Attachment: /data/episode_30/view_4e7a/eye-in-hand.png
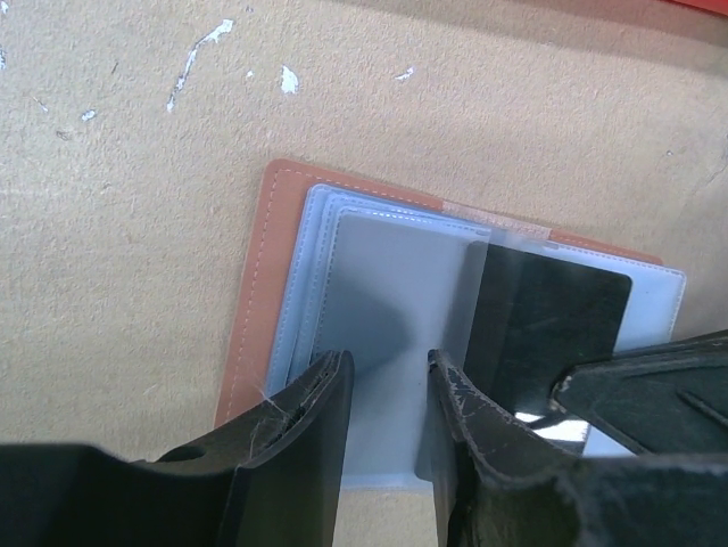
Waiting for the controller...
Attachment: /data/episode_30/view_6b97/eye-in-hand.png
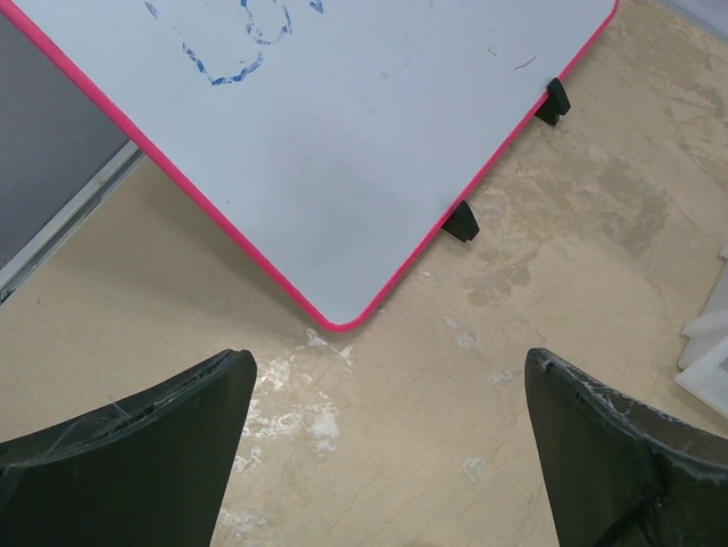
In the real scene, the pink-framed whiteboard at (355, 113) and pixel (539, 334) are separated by 0.22 m, point to point.
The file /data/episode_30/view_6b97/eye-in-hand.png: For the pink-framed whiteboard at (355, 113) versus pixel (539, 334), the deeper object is pixel (539, 334).
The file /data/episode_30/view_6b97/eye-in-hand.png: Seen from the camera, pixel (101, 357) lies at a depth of 0.35 m.
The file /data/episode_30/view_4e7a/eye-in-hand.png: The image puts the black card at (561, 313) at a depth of 0.16 m.
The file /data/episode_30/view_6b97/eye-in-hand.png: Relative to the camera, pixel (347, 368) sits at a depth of 0.36 m.
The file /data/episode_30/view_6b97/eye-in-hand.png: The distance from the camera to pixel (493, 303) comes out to 0.38 m.
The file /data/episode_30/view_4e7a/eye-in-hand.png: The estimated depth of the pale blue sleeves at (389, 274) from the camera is 0.15 m.
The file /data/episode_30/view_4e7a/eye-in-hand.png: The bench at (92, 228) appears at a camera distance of 0.14 m.
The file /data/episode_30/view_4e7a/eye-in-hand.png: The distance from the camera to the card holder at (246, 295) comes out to 0.15 m.
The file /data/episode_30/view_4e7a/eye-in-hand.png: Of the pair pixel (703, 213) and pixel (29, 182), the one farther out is pixel (703, 213).
